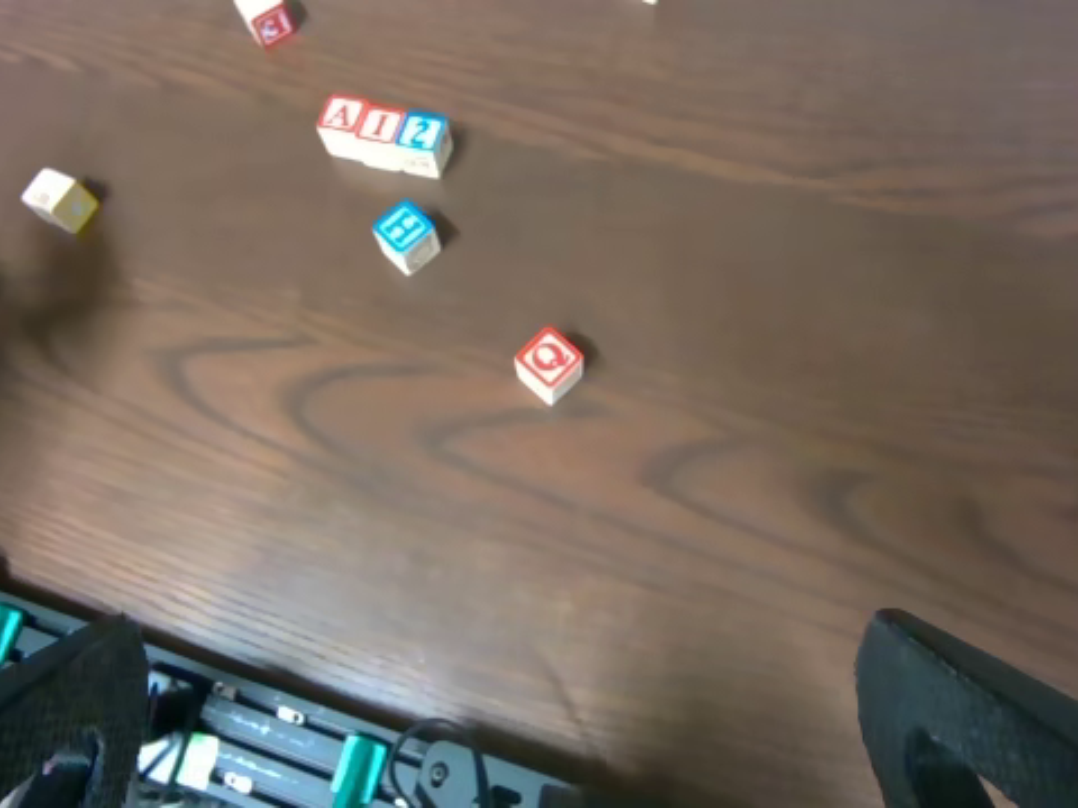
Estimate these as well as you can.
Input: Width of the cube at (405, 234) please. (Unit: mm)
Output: 37 millimeters
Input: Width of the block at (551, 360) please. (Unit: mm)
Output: 36 millimeters
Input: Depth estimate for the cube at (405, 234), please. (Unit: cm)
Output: 47.2 centimeters
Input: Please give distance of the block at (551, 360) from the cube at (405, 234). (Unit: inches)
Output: 5.1 inches
